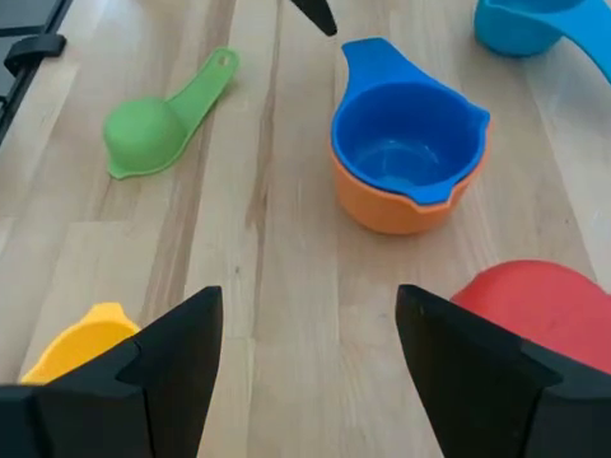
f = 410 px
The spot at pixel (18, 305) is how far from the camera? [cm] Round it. 24
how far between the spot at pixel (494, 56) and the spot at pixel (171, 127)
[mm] 246
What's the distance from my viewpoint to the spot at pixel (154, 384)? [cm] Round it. 6
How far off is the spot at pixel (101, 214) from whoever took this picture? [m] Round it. 0.27
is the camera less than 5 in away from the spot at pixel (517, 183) Nope
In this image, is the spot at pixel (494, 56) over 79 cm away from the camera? Nope
